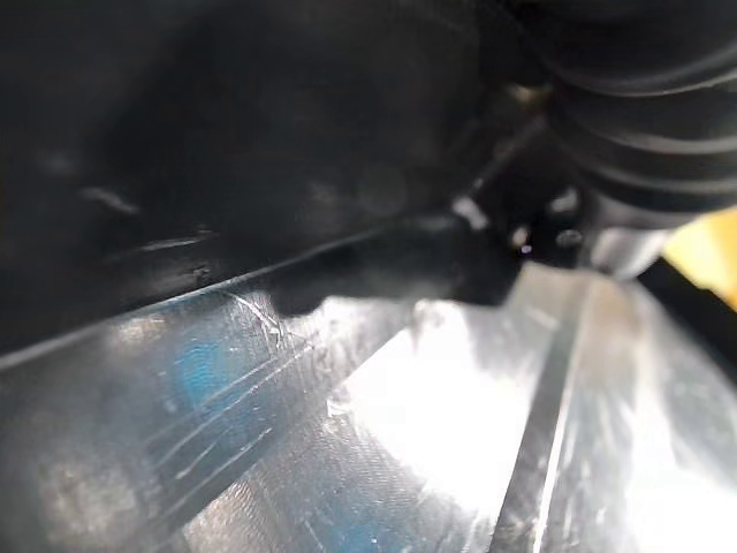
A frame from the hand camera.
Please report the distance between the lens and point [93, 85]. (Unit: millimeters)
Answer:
About 69 mm
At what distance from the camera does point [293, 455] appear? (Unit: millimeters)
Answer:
About 71 mm
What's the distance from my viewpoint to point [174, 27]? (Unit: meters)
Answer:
About 0.072 m
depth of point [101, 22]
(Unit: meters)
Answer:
About 0.065 m
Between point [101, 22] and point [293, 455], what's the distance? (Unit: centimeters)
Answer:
About 9.2 cm
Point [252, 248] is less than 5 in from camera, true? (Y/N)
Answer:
Y
